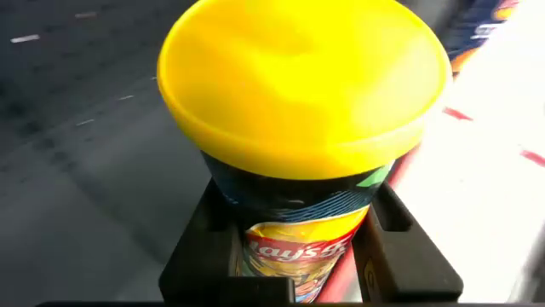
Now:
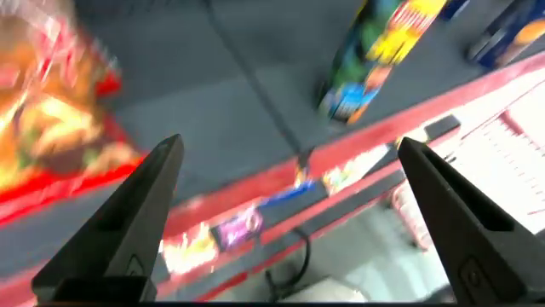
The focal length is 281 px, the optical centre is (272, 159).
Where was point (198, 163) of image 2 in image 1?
out of view
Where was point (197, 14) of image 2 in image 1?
[72, 181]
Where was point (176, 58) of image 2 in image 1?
[54, 278]
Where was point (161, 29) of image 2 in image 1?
[20, 235]
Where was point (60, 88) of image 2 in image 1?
out of view
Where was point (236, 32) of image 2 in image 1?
[133, 189]
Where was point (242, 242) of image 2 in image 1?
out of view
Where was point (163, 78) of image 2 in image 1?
out of view
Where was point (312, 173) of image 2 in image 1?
out of view
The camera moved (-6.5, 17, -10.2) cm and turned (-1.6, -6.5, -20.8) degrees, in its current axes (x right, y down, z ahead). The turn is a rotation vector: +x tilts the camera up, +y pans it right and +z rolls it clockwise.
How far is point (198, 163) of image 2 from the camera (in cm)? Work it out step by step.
Match in image 1: out of view, so can't triangulate
Depth by eye ≈ 31.5 cm
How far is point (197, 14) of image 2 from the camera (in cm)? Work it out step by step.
Match in image 1: (72, 181)
Lens distortion: small
Corrected for the turn = (72, 181) rotated by (1.6, 6.5, 20.8) degrees = (122, 110)
Disparity in y = 110 - 14 = 96 px
Pixels from centre = 110 - 159 = -49 px
Depth = (focal length * move down - pixels from centre * move ahead) / disparity = (281 * 17 - (-49) * (-10.2)) / 96 = (4777 - 499.8) / 96 = 4277.2 / 96 = 44.6 cm
